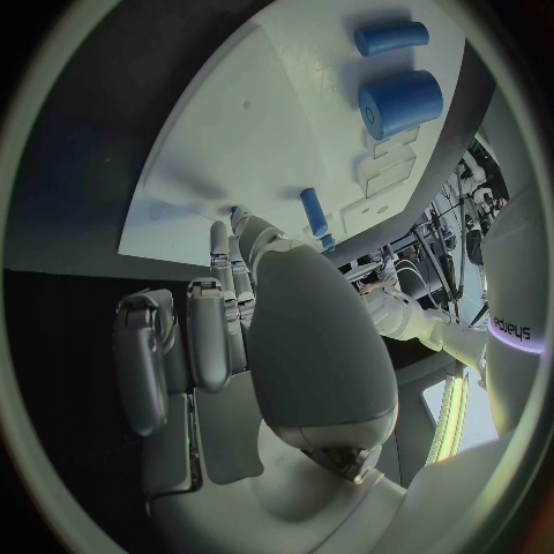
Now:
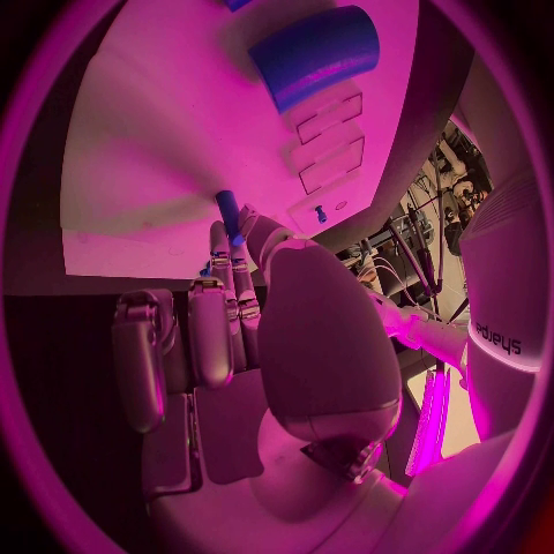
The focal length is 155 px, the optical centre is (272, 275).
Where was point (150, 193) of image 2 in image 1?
[245, 176]
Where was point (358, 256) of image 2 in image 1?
[379, 261]
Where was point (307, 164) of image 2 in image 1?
[374, 174]
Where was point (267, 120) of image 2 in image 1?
[352, 135]
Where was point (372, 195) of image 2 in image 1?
[406, 202]
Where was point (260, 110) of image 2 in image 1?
[351, 126]
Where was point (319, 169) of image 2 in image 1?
[380, 179]
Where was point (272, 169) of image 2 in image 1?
[343, 174]
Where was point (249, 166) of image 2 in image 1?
[329, 169]
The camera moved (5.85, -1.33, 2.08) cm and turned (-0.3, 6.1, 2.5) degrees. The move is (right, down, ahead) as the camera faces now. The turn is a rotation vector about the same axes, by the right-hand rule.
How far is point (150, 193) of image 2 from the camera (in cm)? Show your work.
Same point in image 1: (245, 176)
Lens distortion: too large to triangulate
Depth by eye ≈ 9.3 cm
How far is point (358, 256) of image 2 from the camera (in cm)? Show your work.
Same point in image 1: (379, 261)
Lens distortion: too large to triangulate
Depth by eye ≈ 147.9 cm
